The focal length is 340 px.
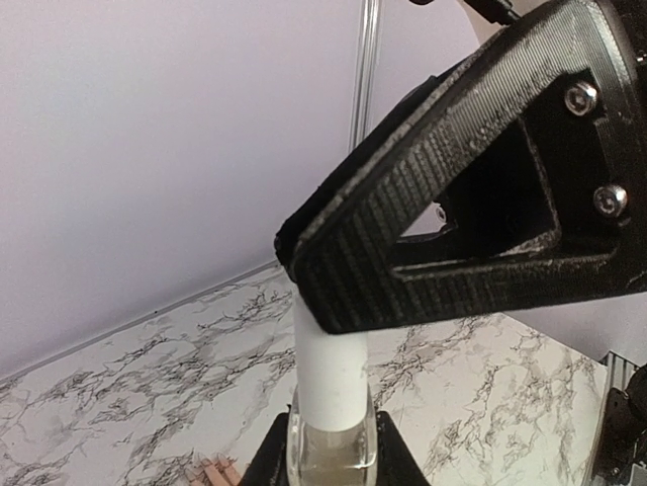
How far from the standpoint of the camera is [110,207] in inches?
18.50

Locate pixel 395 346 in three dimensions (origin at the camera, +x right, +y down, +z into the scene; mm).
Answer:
(110, 163, 550)

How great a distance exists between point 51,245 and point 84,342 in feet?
0.621

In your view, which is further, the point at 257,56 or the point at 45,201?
the point at 257,56

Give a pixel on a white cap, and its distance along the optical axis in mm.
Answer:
(331, 375), 69 mm

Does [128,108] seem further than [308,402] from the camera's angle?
Yes

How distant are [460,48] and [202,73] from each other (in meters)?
0.497

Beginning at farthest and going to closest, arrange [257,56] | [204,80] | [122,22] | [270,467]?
[257,56] > [204,80] > [122,22] > [270,467]

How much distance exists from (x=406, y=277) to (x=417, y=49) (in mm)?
751

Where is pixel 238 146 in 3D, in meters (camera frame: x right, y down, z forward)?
(-0.173, -0.193, 0.607)

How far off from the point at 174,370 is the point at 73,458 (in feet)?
0.687

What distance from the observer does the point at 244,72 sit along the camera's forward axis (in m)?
0.547

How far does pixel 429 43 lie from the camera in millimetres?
616

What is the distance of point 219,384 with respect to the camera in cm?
45.3

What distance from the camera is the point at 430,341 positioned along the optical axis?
564 mm

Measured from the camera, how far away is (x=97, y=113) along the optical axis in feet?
1.303

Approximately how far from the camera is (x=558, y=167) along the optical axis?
60 millimetres

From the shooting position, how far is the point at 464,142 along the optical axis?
0.052 meters

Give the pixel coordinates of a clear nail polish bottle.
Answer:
(332, 458)
